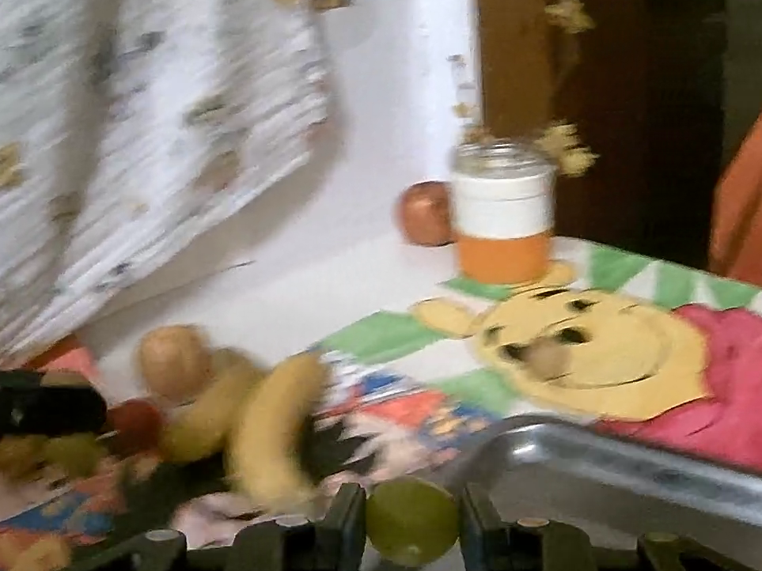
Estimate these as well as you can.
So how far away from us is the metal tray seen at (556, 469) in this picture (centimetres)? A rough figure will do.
28 centimetres

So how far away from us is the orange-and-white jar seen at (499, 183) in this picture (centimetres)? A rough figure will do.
42 centimetres

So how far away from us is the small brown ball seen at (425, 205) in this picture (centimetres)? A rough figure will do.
53 centimetres

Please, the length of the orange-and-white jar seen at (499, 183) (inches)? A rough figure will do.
5 inches

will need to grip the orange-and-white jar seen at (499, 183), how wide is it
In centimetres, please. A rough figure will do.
8 centimetres

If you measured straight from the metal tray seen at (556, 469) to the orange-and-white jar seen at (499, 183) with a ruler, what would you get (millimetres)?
233 millimetres

